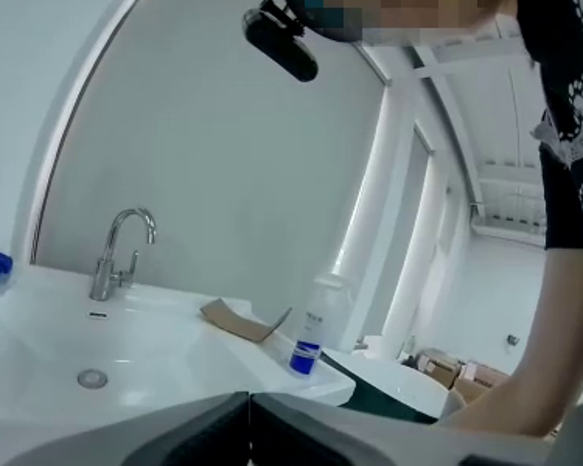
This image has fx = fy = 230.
Q1. What's the range from the camera to the point at (325, 180)?
A1. ~1.38 m

Q2. What's the range from the camera to the point at (327, 171)?
A2. ~1.38 m

Q3. What's the range from the camera to the point at (356, 246)?
A3. ~1.58 m

Q4. What's the range from the camera to the point at (238, 257)?
A4. ~1.03 m

Q5. What's the range from the camera to the point at (364, 351)?
A5. ~2.18 m

Q6. What's the range from the camera to the point at (460, 311)?
A6. ~3.45 m

Q7. depth from camera for the point at (90, 153)
A7. ~0.60 m

Q8. Straight-line distance, the point at (238, 257) to the point at (327, 171)?
A8. ~0.72 m

